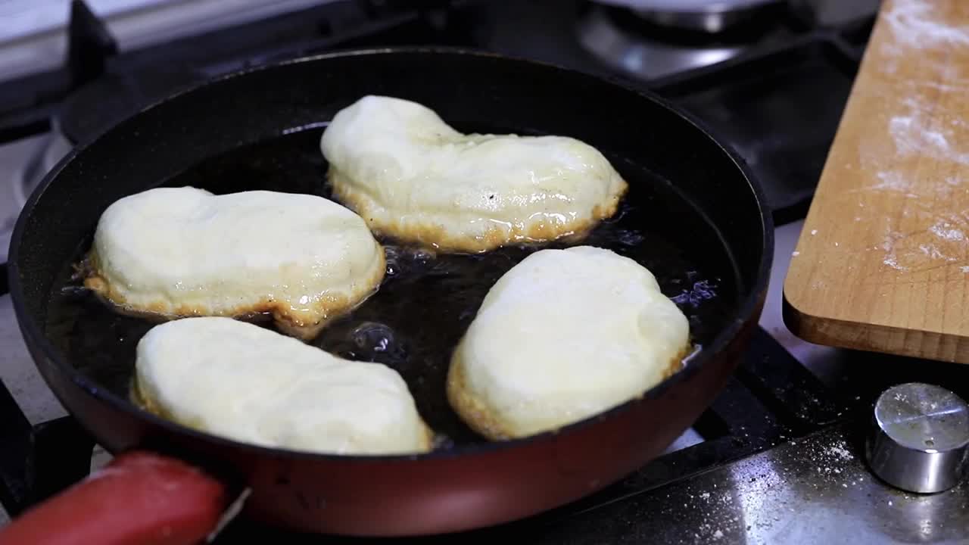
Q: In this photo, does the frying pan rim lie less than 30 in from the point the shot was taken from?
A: Yes
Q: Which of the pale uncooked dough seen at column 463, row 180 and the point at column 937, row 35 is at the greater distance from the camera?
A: The point at column 937, row 35
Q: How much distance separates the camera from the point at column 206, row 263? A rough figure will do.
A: About 23 in
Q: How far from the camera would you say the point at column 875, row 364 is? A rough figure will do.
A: About 24 in
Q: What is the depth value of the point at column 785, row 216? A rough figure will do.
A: About 26 in
